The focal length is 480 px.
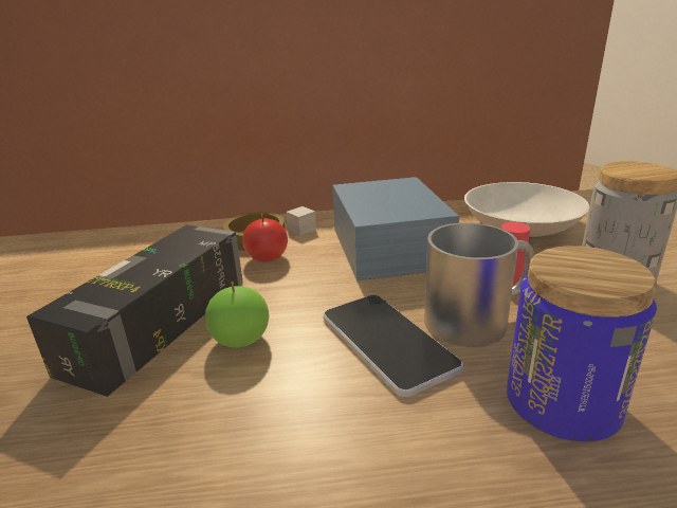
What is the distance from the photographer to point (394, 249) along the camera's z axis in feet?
1.958

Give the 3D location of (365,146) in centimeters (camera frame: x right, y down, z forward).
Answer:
(5.8, -23.2, 104.9)

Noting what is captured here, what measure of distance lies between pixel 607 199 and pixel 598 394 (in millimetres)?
254

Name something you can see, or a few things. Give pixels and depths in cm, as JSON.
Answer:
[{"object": "cube", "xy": [300, 220], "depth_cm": 73.0}, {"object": "mug", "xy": [471, 284], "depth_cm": 44.9}, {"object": "phone", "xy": [392, 345], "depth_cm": 47.4}, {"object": "bowl", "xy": [527, 206], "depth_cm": 78.0}]

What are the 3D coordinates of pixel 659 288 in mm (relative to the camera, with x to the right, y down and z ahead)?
(373, 40, 563)

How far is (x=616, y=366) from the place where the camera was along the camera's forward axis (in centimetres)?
33.2

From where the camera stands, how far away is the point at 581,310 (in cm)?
32.2

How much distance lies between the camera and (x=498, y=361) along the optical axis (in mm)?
459

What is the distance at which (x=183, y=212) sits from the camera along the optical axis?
1066 mm

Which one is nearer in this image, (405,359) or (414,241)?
(405,359)

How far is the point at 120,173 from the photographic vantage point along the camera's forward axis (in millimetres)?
1014

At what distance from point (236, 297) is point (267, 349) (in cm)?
6.3

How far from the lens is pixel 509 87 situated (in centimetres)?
103.0

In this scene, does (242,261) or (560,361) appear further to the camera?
(242,261)

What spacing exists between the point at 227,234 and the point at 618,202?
16.95 inches

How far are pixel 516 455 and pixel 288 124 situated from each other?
809mm

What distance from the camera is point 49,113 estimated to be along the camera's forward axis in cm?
94.9
